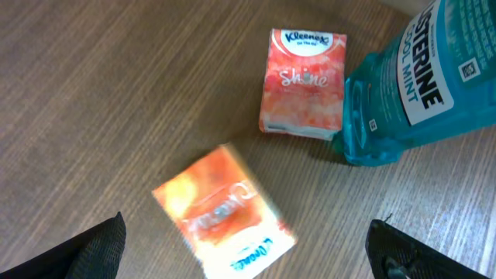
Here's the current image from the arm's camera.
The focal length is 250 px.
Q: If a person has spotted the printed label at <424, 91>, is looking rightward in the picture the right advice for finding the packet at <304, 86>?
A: no
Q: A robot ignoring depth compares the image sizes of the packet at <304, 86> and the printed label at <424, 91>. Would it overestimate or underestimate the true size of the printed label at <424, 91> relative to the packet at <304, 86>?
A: overestimate
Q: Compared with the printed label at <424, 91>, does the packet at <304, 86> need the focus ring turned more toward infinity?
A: yes
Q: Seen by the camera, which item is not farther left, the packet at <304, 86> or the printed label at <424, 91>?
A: the printed label
